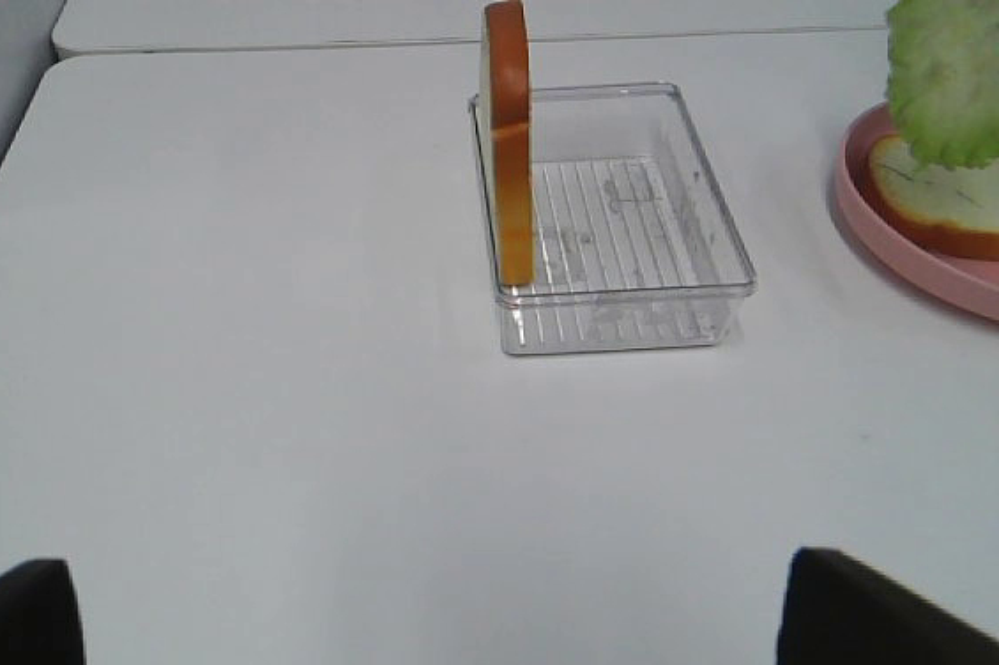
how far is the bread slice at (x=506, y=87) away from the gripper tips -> 36.4 centimetres
